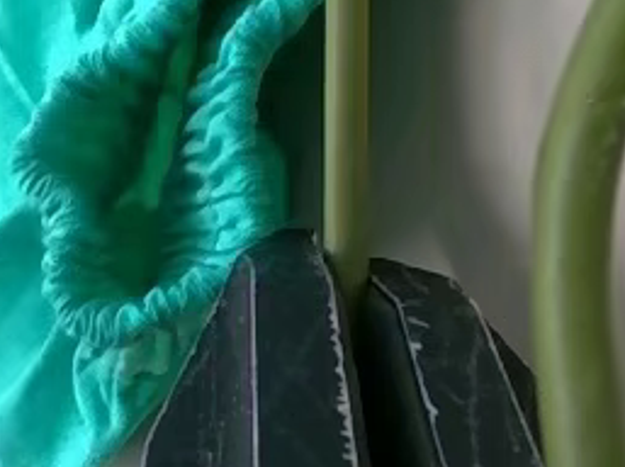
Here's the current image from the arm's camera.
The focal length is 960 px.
### depth from camera for pixel column 348, row 293
(Unit: metres)
Its depth is about 0.086m.

### nearer the camera? pixel column 473, row 134 or pixel column 543, row 293
Pixel column 543, row 293 is closer.

### Give me the range from the camera to pixel column 222, row 30. (Unit: metres)
I'd estimate 0.106m.

### Find the distance between pixel column 164, row 91 and pixel column 348, row 293. (Unit: metres)
Close to 0.037m.

### Looking at this photo, what's the depth of pixel column 125, row 356? (Unit: metres)
Close to 0.110m.

### Compute the depth of pixel column 383, row 261 in camera coordinates. (Unit: metres)
0.090m.

